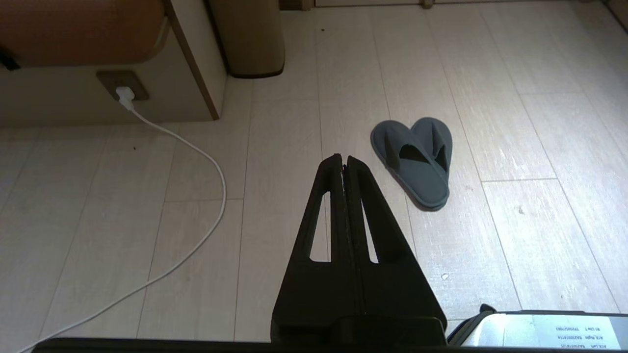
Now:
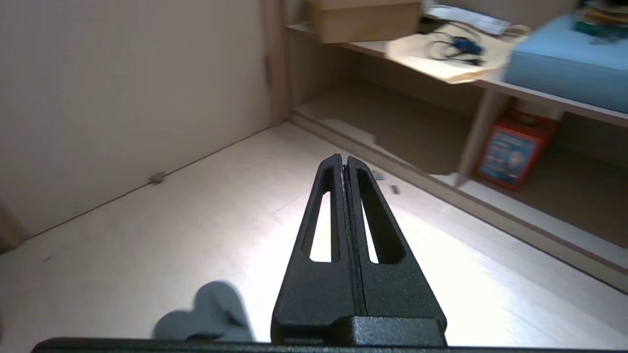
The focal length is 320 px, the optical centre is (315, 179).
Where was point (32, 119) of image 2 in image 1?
out of view
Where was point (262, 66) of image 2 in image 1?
out of view
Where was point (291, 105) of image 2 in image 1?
out of view
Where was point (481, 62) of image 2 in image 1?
out of view
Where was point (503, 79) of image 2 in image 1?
out of view
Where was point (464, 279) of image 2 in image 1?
[500, 195]
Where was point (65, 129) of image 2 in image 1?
out of view
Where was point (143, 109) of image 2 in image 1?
out of view
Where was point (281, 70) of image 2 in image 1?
out of view
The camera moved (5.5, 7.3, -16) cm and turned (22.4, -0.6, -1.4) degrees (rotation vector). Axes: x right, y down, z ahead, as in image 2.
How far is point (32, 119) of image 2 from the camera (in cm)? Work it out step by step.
In image 1: out of view, so can't triangulate
Depth by eye ~ 87.2 cm
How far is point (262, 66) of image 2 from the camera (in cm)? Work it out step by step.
In image 1: out of view, so can't triangulate
Depth by eye ~ 123.5 cm
